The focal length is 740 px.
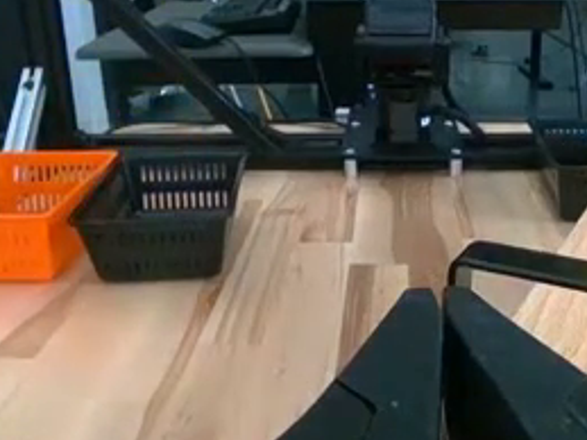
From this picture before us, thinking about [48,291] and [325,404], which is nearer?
[325,404]

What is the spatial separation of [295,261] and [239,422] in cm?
19.3

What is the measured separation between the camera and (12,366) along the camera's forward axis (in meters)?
0.456

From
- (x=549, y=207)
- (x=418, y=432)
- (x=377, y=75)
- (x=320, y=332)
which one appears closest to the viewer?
(x=418, y=432)

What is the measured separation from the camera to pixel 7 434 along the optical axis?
397mm

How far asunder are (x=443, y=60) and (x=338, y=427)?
27.27 inches

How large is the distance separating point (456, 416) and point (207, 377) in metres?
0.357

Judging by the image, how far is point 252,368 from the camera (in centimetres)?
43.9

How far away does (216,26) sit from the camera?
3.950 feet

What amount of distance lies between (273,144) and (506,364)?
0.706m

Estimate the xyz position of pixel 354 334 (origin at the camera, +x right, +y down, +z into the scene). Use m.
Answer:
(0.040, 0.072, 0.466)

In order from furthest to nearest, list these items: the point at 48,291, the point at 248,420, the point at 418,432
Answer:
1. the point at 48,291
2. the point at 248,420
3. the point at 418,432

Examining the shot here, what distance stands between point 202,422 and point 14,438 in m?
0.094

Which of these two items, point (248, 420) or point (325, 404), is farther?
point (248, 420)

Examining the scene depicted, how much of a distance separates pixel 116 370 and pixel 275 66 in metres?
0.769

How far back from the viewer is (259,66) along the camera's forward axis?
1140mm

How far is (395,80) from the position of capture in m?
0.739

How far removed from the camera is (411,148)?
29.40 inches

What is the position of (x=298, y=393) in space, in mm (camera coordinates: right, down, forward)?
(4, 96, 412)

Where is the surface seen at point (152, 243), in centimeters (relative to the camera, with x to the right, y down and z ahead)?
(-9.7, 1.6, 53.3)

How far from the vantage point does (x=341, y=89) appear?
1.117 meters

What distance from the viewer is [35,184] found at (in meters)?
0.662

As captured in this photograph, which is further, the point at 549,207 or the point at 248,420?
the point at 549,207
